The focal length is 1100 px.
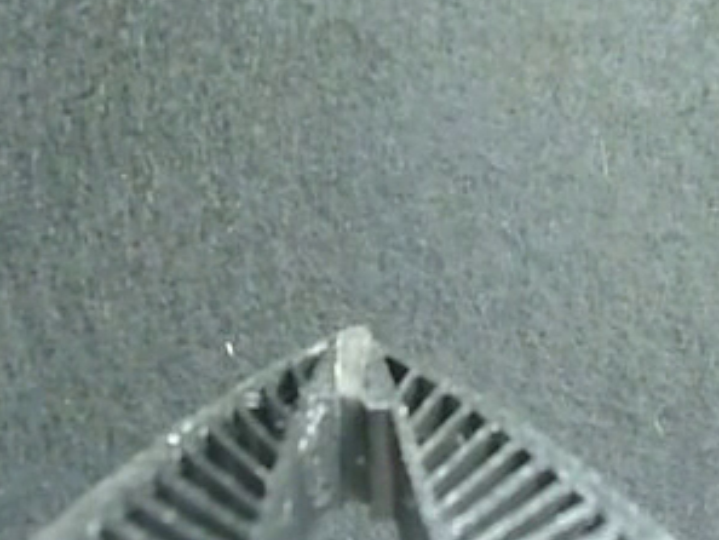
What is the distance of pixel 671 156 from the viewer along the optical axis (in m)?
0.163

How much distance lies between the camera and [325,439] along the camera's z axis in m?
0.118

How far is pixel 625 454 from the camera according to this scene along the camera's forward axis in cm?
15.4

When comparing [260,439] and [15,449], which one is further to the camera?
[15,449]

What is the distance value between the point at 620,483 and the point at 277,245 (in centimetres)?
5.9

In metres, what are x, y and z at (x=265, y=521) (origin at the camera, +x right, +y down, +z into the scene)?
(-0.008, 0.022, 0.099)

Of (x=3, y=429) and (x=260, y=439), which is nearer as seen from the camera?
(x=260, y=439)

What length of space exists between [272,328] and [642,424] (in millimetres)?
54

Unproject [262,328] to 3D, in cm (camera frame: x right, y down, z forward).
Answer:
(-1.4, 0.8, 15.8)

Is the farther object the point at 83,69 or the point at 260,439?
the point at 83,69

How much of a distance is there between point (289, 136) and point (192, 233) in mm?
20

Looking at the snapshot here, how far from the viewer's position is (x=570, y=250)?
16.0 cm

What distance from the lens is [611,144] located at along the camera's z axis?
163 mm

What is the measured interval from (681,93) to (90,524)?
110 millimetres

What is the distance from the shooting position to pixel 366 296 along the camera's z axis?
0.159 metres

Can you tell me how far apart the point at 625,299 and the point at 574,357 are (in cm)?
1.1

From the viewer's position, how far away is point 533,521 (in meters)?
0.098

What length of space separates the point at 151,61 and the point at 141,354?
0.144 ft

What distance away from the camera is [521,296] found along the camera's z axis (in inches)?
6.25

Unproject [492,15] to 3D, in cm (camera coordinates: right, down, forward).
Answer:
(2.1, -3.9, 16.7)

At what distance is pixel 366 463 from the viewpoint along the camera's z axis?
0.123 meters
